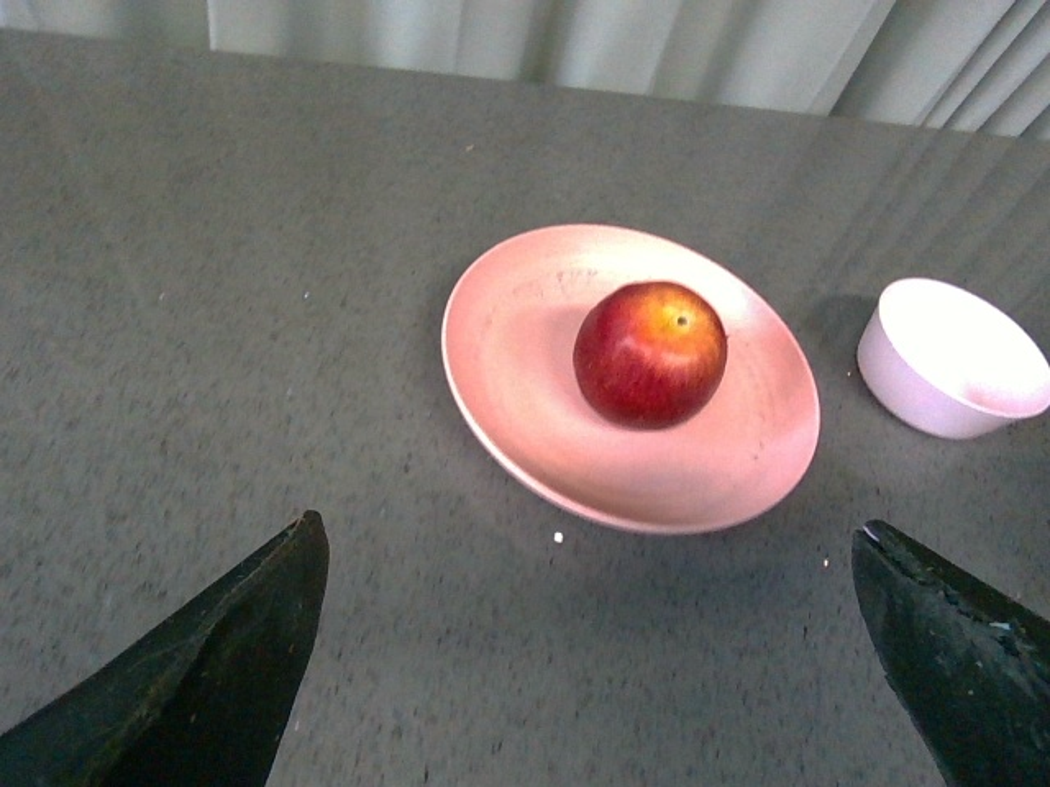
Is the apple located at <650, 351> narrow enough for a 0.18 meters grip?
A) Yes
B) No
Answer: A)
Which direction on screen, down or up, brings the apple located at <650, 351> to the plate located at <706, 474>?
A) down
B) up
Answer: A)
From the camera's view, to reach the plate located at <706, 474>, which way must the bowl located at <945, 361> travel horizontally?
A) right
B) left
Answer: B)
